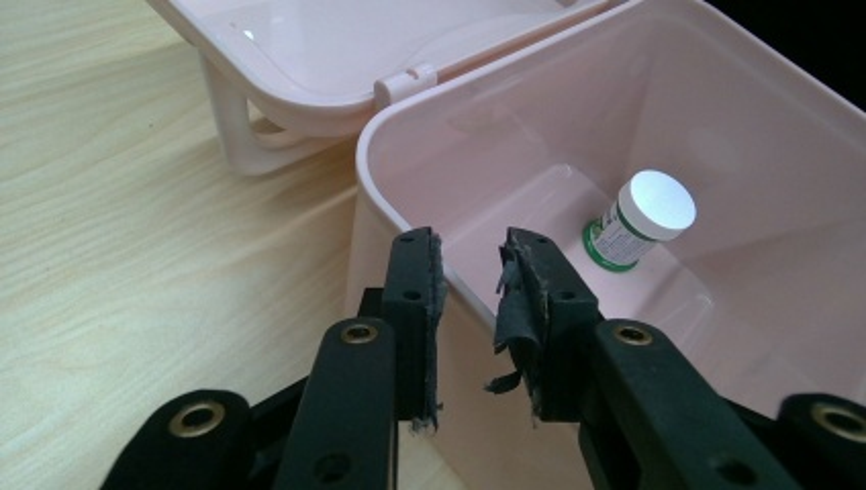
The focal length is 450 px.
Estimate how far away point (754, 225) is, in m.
0.250
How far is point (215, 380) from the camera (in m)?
0.199
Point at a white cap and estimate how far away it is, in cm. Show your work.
Location: (656, 205)
Opposite edges: (631, 179), (681, 230)
Size in the image = √((681 - 631)² + (230 - 179)²) = 71 px
True size ≈ 3.8 cm
Depth = focal length × true size / size in the image = 450 × 3.8 / 71 = 24.1 cm
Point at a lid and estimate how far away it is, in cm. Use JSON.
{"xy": [311, 50], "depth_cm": 19.2}
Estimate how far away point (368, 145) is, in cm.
10.9
